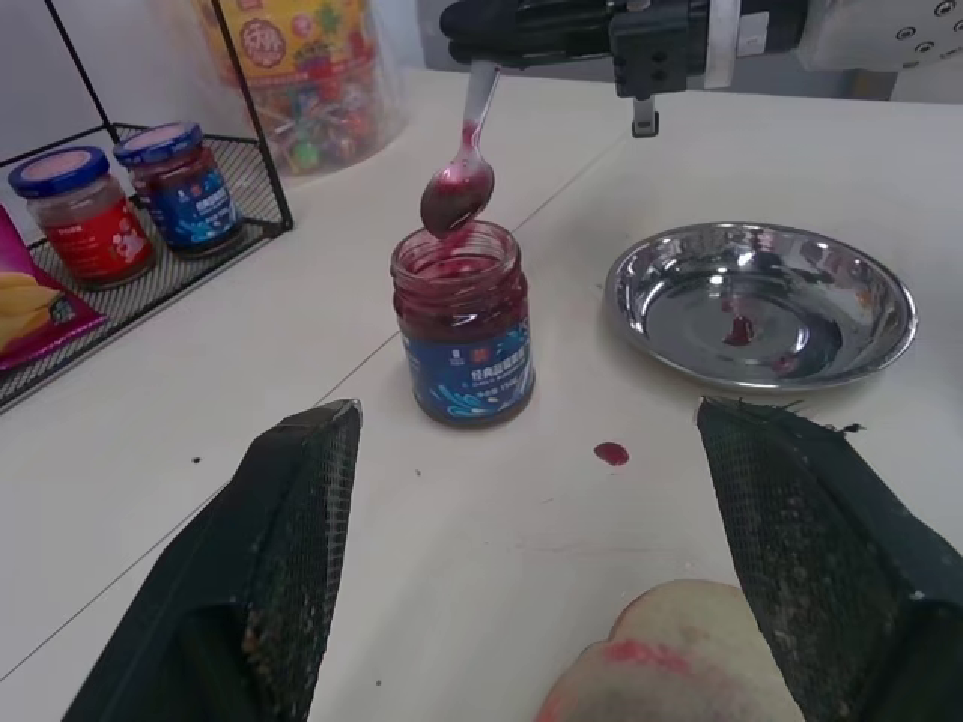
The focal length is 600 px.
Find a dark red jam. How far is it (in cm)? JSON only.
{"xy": [459, 285], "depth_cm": 23.0}
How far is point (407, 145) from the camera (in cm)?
57.9
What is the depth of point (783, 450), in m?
0.076
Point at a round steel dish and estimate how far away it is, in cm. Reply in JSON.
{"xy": [750, 307], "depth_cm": 31.5}
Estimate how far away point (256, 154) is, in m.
0.422
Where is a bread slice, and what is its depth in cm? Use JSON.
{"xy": [686, 658], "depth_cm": 17.7}
